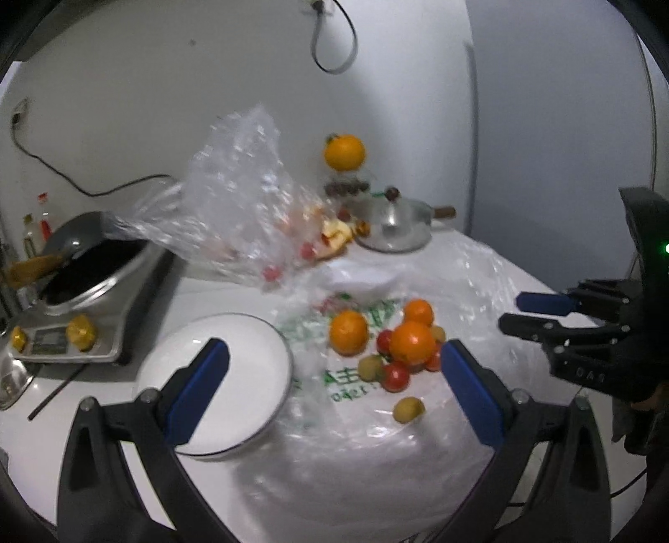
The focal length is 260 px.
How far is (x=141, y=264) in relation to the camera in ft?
1.03

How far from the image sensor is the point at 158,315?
0.34 metres

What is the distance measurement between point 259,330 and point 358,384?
12.1 centimetres

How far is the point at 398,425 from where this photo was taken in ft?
0.61

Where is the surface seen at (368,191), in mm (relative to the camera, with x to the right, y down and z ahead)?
(87, -187, 590)

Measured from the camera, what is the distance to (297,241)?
40.4cm

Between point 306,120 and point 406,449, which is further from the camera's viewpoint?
point 306,120

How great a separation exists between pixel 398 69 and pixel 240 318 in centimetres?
76.8

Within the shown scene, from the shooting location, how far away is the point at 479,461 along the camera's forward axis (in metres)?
0.14

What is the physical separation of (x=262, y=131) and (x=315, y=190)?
248 millimetres

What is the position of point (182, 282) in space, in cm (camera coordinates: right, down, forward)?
(-27.6, 2.3, 41.6)

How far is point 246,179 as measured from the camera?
350 mm

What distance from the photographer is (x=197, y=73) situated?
0.42 m

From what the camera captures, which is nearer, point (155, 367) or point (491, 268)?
point (155, 367)

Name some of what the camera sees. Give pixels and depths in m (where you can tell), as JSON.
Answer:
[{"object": "jar", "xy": [343, 151], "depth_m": 0.523}, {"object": "white plate", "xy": [250, 334], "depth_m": 0.271}, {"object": "flat printed plastic bag", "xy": [356, 439], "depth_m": 0.180}, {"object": "dark wok", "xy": [91, 272]}, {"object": "lidded steel pot", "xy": [393, 228], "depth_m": 0.424}]

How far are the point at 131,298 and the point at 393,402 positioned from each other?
318 mm

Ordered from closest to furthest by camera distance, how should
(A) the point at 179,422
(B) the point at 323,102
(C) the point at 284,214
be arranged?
1. (A) the point at 179,422
2. (C) the point at 284,214
3. (B) the point at 323,102

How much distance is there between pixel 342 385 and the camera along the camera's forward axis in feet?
0.76
